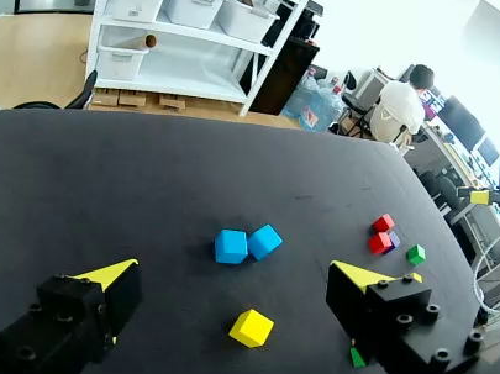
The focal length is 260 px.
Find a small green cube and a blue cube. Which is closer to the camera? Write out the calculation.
Small green cube: at (416, 256), depth: about 42.8 cm
Blue cube: at (230, 241), depth: about 28.9 cm
Comparison: 28.9 < 42.8
Closer to the camera: blue cube
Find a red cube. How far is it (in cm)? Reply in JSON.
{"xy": [378, 243], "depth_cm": 40.7}
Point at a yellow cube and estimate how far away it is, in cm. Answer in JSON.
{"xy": [252, 327], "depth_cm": 22.8}
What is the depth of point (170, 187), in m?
0.34
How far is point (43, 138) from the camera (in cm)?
29.7
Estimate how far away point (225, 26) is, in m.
1.42
